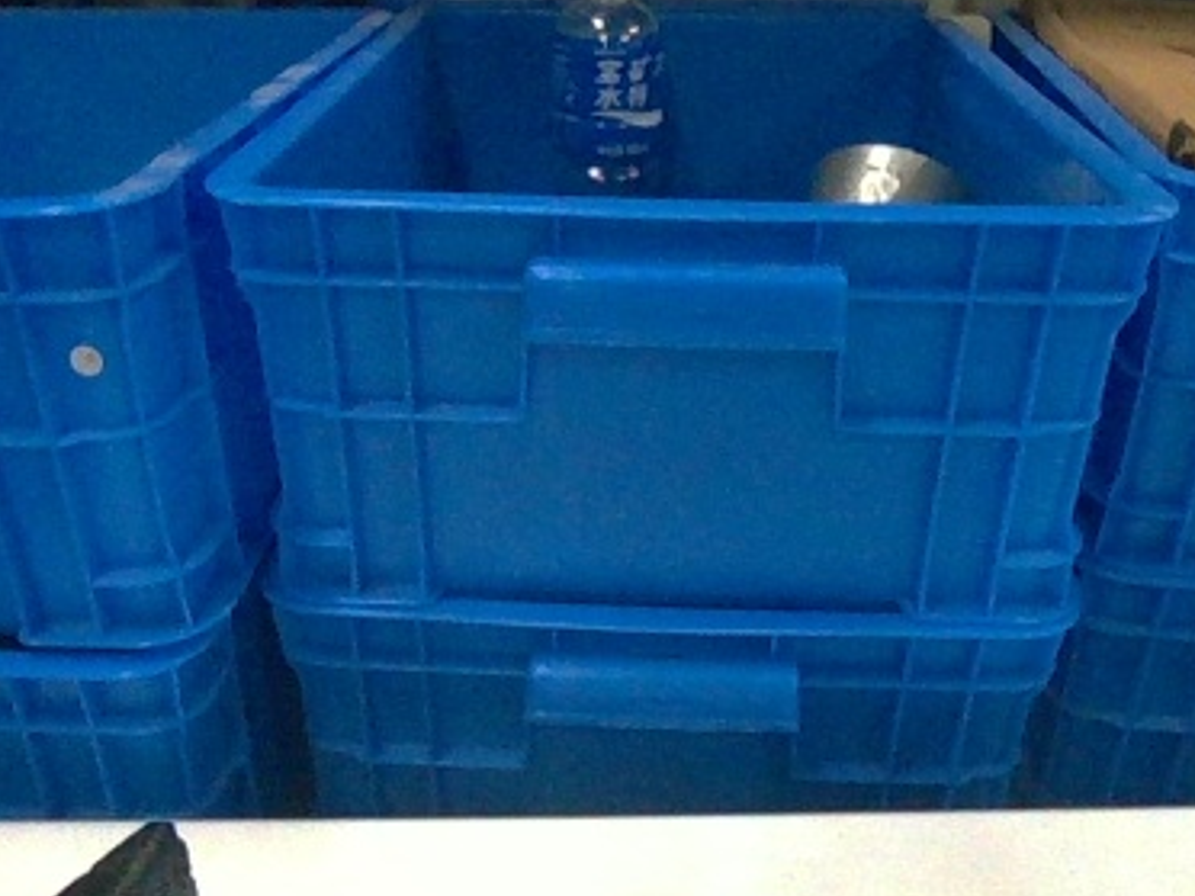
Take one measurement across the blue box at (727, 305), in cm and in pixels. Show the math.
True size ≈ 29.2 cm
Endpoints: (249, 293), (1125, 316)
Size in pixels = sqrt((1125 - 249)^2 + (316 - 293)^2) = 876 px
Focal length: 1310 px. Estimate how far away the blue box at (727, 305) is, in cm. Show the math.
Distance from the camera = focal length * true size / size in pixels = 1310 * 29.2 / 876 = 43.7 cm
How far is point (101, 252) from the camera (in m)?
0.391
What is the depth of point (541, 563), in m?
0.487
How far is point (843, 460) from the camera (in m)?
0.459
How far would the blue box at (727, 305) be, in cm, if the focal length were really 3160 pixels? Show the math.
Distance from the camera = focal length * true size / size in pixels = 3160 * 29.2 / 876 = 105.3 cm
